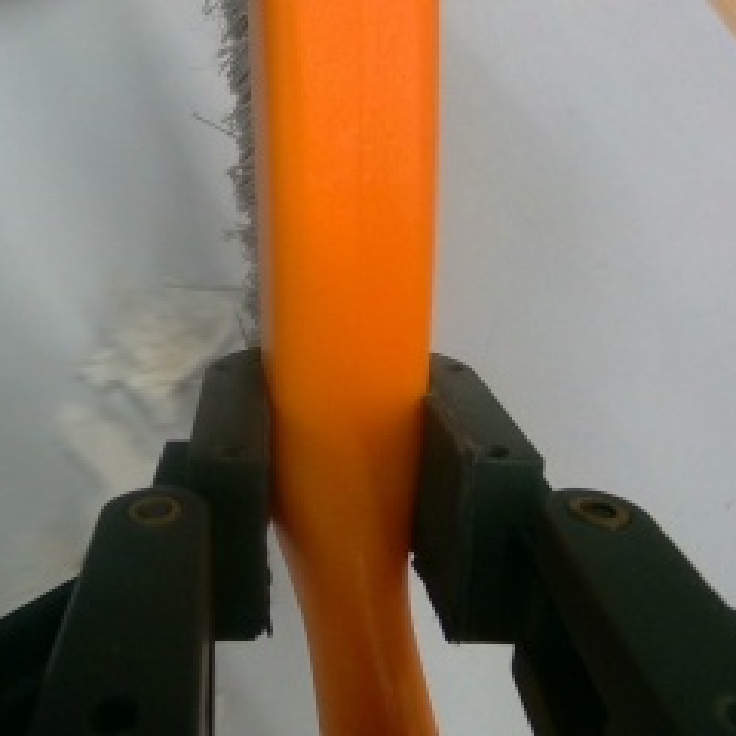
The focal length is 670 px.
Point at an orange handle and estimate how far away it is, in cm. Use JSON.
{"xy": [345, 53], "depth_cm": 7.9}
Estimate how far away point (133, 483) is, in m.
0.188
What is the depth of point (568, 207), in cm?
21.2
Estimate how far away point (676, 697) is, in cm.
4.8
